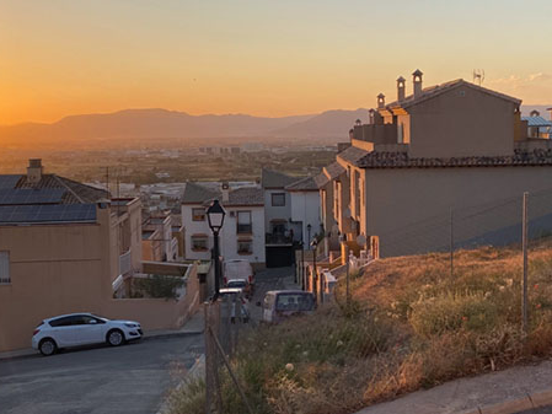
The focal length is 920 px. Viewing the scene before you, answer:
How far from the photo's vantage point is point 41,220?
3749 centimetres

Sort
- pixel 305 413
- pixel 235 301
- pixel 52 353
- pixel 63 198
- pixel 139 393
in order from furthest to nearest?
pixel 63 198
pixel 52 353
pixel 235 301
pixel 139 393
pixel 305 413

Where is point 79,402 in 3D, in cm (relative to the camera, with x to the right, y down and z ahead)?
(-372, 369, 1729)

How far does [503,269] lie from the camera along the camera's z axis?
17588mm

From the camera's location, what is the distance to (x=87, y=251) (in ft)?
122

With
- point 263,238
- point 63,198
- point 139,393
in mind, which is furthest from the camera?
point 263,238

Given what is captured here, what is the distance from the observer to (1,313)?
36.9 meters

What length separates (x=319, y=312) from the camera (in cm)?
1938

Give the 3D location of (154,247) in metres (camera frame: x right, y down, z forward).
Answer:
(-8.26, 2.76, 62.25)

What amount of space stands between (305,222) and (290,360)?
6416cm

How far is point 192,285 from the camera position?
47.1m

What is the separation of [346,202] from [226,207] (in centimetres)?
2895

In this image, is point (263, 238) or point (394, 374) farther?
point (263, 238)

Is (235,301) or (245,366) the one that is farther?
(235,301)

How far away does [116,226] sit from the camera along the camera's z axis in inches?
1566

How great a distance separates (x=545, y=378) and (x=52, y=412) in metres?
9.30

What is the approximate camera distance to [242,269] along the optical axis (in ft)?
226

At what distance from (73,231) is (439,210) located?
47.7 ft

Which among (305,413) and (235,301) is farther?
(235,301)

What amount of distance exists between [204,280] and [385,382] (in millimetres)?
40307

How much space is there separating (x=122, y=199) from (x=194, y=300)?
649 cm

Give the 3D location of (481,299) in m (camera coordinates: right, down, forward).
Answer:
(2.86, 1.29, 12.98)

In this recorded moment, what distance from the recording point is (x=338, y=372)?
12.1 metres
